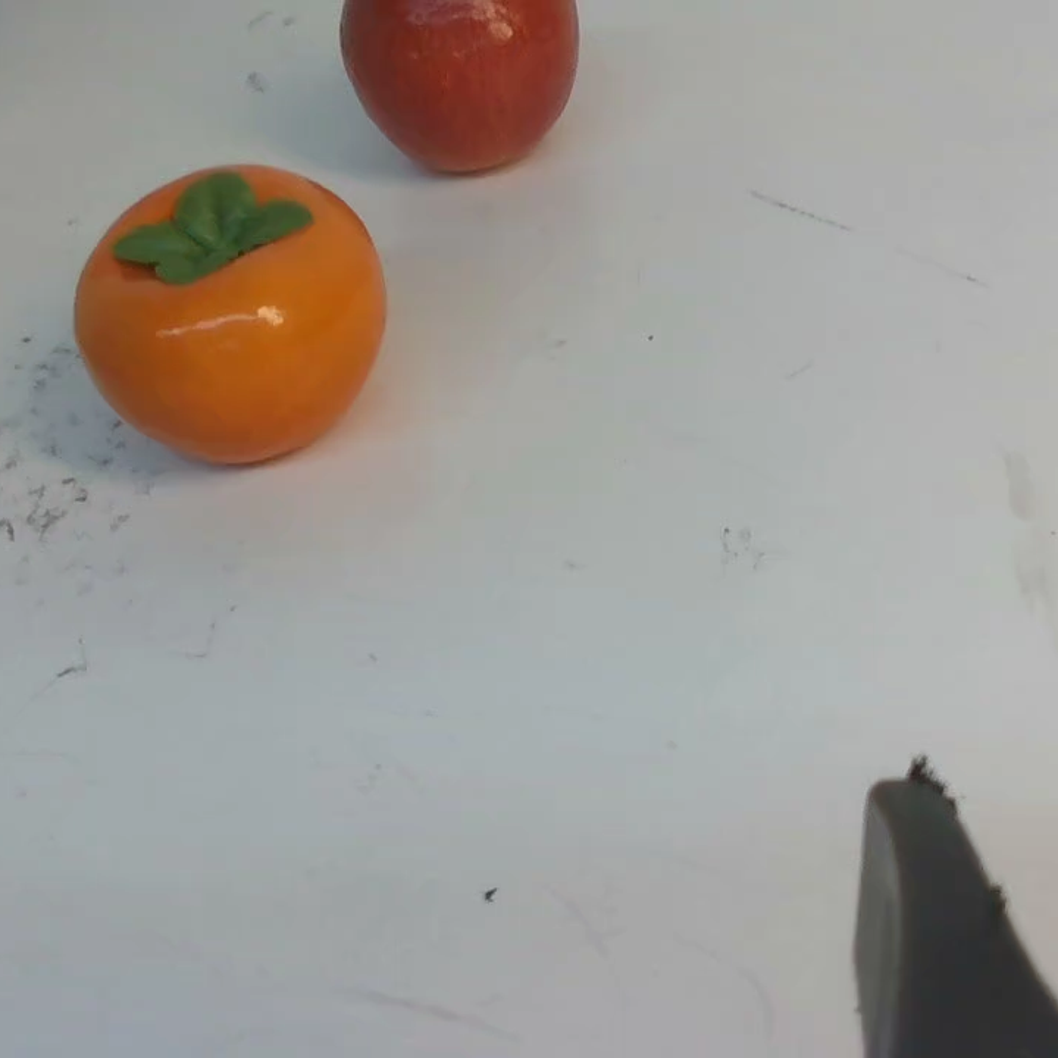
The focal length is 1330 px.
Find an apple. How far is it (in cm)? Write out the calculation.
Location: (459, 63)
Endpoints: (353, 86), (572, 86)
Apparent span = 572 - 353 = 219 px
Physical span ~ 7.4 cm
Depth = focal length * physical span / apparent span = 1330 * 7.4 / 219 = 44.9 cm
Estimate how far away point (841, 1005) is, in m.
0.231
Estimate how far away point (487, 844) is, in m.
0.266
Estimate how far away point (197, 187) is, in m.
0.361
